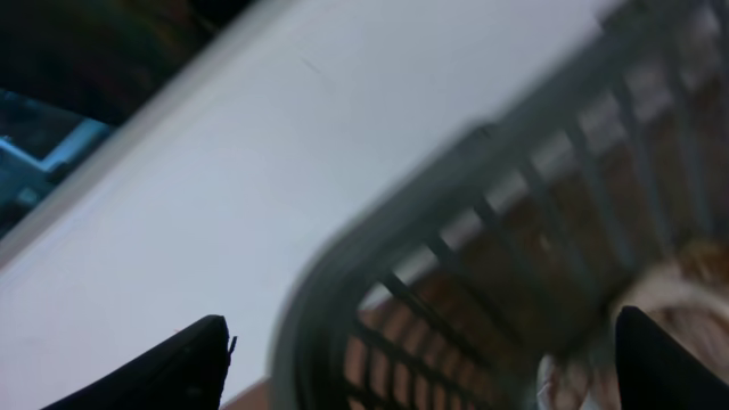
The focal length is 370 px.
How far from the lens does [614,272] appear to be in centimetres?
31.5

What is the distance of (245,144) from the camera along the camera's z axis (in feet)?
1.232

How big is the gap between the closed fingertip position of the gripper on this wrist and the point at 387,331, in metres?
0.167

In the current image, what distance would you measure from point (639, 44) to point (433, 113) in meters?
0.213

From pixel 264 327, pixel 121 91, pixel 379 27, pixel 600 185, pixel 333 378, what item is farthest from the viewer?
pixel 264 327

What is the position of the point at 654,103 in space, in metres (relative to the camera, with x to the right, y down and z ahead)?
(0.187, -0.067, 0.238)

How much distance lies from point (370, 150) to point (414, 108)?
0.065m

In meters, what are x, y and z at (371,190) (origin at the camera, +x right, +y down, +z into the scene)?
(0.006, -0.018, 0.443)

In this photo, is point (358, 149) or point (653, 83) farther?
point (358, 149)

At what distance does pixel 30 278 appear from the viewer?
404 millimetres

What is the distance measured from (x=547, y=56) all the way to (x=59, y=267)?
0.587m

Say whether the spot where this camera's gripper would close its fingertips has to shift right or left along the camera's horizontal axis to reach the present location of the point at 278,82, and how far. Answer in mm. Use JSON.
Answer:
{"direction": "left", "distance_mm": 83}

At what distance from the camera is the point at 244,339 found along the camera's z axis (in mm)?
538

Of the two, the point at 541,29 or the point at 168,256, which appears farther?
the point at 168,256

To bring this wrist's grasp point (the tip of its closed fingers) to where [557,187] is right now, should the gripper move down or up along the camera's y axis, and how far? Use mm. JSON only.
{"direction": "up", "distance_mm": 46}

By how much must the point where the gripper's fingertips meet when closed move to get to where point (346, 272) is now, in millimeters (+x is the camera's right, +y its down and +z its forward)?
(-12, 8, 136)

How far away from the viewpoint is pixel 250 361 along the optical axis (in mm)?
566

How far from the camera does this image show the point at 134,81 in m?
0.369

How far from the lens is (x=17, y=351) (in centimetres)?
45.5

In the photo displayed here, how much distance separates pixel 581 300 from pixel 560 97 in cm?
19.1

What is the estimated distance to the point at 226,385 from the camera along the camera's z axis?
58.8 cm

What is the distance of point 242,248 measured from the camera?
17.58 inches

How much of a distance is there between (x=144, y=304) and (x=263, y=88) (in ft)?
1.040

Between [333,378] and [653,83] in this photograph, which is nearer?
[333,378]

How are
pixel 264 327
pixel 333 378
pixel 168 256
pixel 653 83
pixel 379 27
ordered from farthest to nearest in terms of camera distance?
1. pixel 264 327
2. pixel 168 256
3. pixel 379 27
4. pixel 653 83
5. pixel 333 378

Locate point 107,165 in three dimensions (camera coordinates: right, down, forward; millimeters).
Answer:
(-262, -40, 370)

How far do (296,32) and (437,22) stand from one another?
0.136 metres
